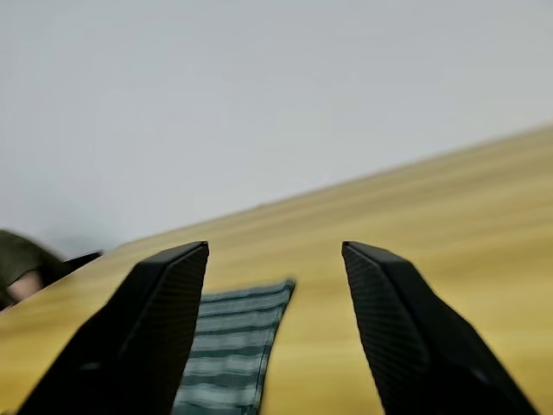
Question: Is the separation between the surface at <363, 320> and the camera under 0.2m? True or false?
Answer: true

Question: Calculate the distance from the surface at <150, 276> to the surface at <211, 375>. Use meters.
Answer: roughly 0.242m

Question: What is the depth value of the surface at <214, 351> in meters?
Answer: roughly 0.296m

Question: What depth would a depth sensor at the camera report for the surface at <282, 394> in meters?
Answer: roughly 0.220m

Question: How far apart are the surface at <272, 339> and the surface at <214, 351> in real space, point to point in meters?
Answer: roughly 0.070m

Question: What depth would a depth sensor at the camera report for the surface at <272, 339> in meters?
Answer: roughly 0.282m

Question: Give me the depth of the surface at <211, 375>. Use meters.
Answer: roughly 0.264m

